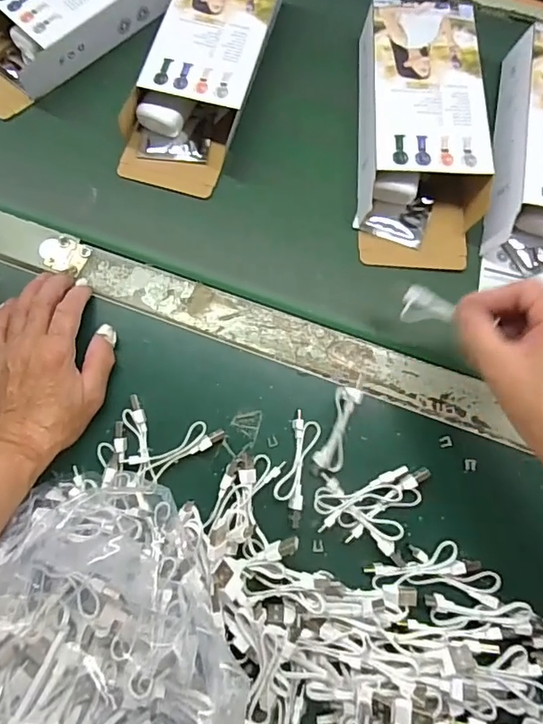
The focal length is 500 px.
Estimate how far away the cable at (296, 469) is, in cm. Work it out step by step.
Edges: (316, 421), (291, 526)
Physical size ≈ 8.0 cm
Size in the image = √((316 − 291)² + (526 − 421)²) = 108 px
Distance from the camera = focal length × physical size ÷ size in the image = 500 × 8.0 ÷ 108 = 37.0 cm
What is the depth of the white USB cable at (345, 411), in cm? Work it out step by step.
Edges: (359, 378), (328, 473)
Physical size ≈ 7.5 cm
Size in the image = √((359 − 328)² + (473 − 378)²) = 100 px
Distance from the camera = focal length × physical size ÷ size in the image = 500 × 7.5 ÷ 100 = 37.5 cm
